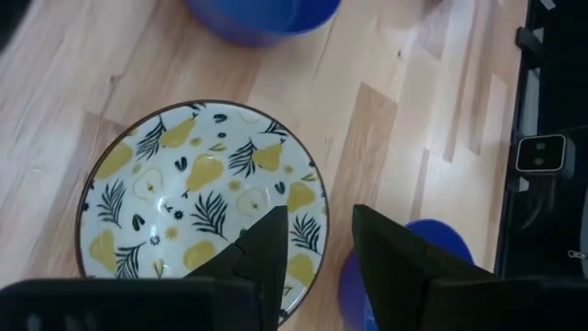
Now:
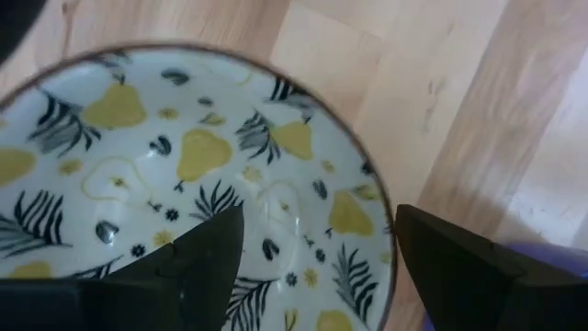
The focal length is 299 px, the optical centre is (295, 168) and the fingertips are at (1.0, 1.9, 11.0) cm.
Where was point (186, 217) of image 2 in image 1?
[189, 217]
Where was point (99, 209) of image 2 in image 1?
[137, 205]
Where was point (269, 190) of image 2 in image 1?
[245, 195]
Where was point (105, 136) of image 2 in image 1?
[158, 152]
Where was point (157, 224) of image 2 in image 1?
[168, 222]
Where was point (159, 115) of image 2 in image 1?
[190, 142]
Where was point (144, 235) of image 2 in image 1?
[159, 229]
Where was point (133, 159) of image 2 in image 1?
[163, 172]
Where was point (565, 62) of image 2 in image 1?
[385, 132]
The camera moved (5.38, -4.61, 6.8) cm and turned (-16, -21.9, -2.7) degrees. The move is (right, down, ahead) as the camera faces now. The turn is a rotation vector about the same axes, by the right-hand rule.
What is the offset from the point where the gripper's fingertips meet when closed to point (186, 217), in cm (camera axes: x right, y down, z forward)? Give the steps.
In image 1: (189, 217)
Lens distortion: small
Without the rotation = (189, 217) rotated by (16, 21.9, 2.7) degrees = (308, 129)
Disparity in x = 308 − 186 = 122 px
Pixels from centre = 308 − 295 = 13 px
Depth = (focal length × move right − pixels from centre × move ahead) / disparity = (299 × 5.38 − 13 × 6.8) / 122 = (1608.62 − 88.4) / 122 = 1520.22 / 122 = 12.5 cm
Right of the camera = (x − centre x) × depth / focal length = (186 − 295) × 12.5 / 299 = -4.6 cm
Down from the camera = (y − centre y) × depth / focal length = (217 − 168) × 12.5 / 299 = 2.0 cm
Offset = (right, down, depth) − fingertips = (-4.6, 2.0, 12.5) − (1.0, 1.9, 11.0) = (-5.6, 0.1, 1.5) cm
Would closing now pinch that exact spot? no
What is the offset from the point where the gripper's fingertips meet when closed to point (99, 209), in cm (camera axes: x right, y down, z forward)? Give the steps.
In image 1: (137, 205)
Lens distortion: small
Without the rotation = (137, 205) rotated by (16, 21.9, 2.7) degrees = (264, 116)
Disparity in x = 264 − 99 = 165 px
Pixels from centre = 264 − 295 = -31 px
Depth = (focal length × move right − pixels from centre × move ahead) / disparity = (299 × 5.38 − (-31) × 6.8) / 165 = (1608.62 − (-210.8)) / 165 = 1819.42 / 165 = 11.0 cm
Right of the camera = (x − centre x) × depth / focal length = (99 − 295) × 11.0 / 299 = -7.2 cm
Down from the camera = (y − centre y) × depth / focal length = (209 − 168) × 11.0 / 299 = 1.5 cm
Offset = (right, down, depth) − fingertips = (-7.2, 1.5, 11.0) − (1.0, 1.9, 11.0) = (-8.2, -0.4, 0.0) cm
Would closing now pinch that exact spot? no
